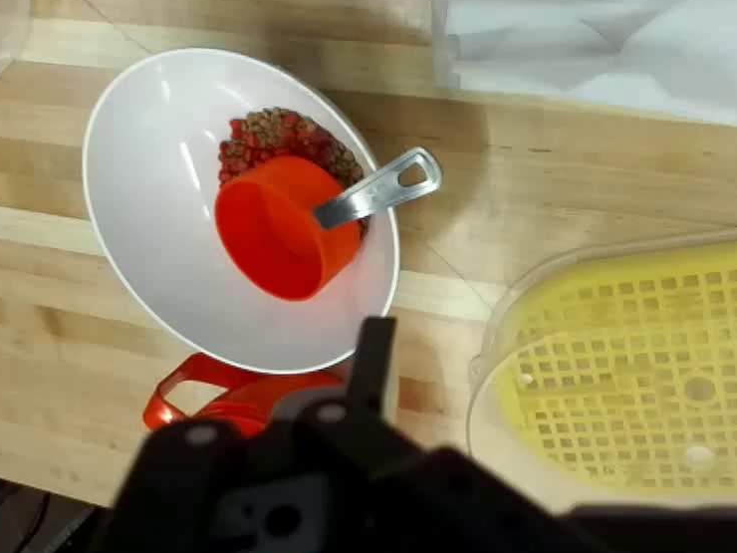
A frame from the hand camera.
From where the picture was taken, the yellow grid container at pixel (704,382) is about 37 cm away.
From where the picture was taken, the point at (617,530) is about 9 cm away.
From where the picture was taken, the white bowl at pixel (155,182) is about 42 cm away.
